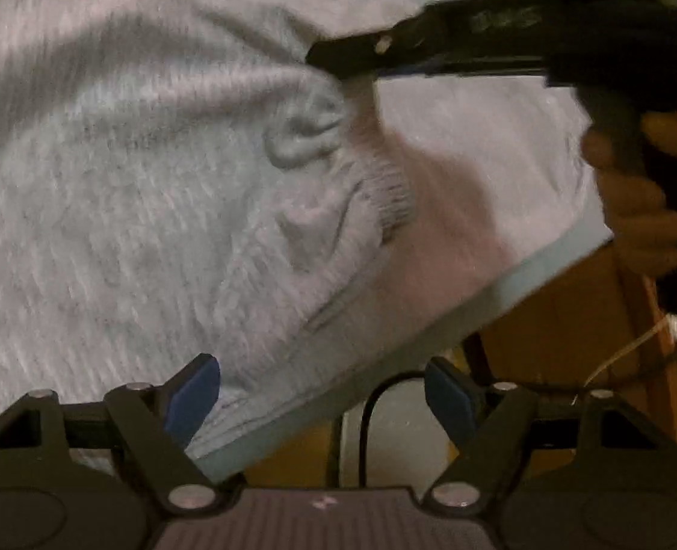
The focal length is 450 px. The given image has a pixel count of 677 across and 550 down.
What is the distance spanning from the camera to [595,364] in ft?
2.520

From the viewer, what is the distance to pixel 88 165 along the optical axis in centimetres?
13.8

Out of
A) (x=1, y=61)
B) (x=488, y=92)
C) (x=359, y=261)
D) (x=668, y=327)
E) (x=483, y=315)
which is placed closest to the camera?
(x=1, y=61)

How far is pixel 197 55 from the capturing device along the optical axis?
0.170 metres

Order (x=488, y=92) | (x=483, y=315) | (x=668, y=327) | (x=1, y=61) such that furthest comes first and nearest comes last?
(x=668, y=327)
(x=488, y=92)
(x=483, y=315)
(x=1, y=61)

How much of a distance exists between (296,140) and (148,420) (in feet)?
0.469

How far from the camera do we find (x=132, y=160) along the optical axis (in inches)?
5.87

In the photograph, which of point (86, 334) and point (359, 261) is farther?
point (359, 261)

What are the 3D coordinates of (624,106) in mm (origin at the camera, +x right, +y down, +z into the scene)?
(104, -60, 130)

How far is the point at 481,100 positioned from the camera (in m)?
0.367

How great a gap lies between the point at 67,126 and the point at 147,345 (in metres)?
0.084

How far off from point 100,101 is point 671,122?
0.209 meters

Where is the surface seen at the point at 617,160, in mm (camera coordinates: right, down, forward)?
(109, -43, 147)

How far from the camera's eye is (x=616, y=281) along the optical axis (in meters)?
0.711

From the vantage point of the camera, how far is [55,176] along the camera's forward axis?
0.423ft

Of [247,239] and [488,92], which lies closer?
[247,239]

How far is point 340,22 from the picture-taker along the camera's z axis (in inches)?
10.40

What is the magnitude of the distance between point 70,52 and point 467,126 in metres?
0.288

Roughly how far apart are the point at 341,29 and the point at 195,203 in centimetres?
17.6

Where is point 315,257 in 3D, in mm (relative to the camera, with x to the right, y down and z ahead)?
(-10, -7, 187)

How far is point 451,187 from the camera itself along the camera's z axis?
0.287 meters

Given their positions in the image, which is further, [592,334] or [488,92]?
[592,334]

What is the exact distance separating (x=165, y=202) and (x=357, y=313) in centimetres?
9.8
